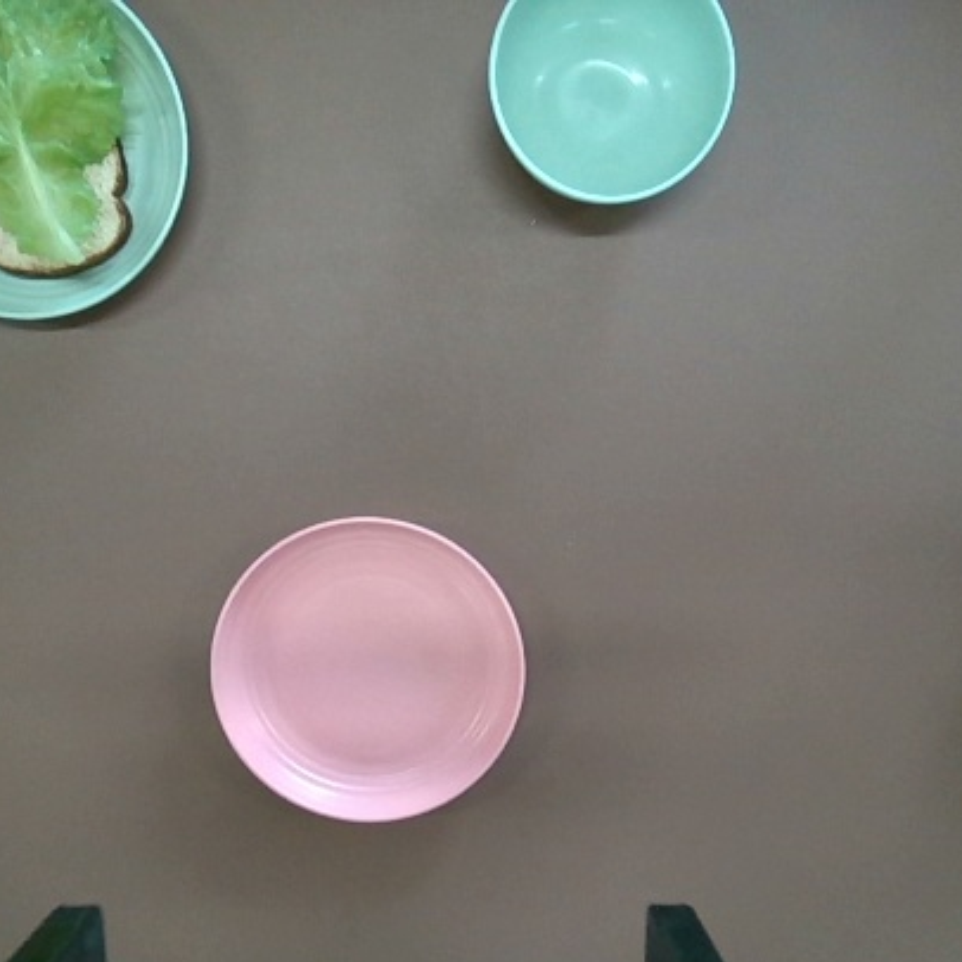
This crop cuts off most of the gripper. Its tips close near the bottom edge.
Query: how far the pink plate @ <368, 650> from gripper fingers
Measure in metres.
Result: 0.439
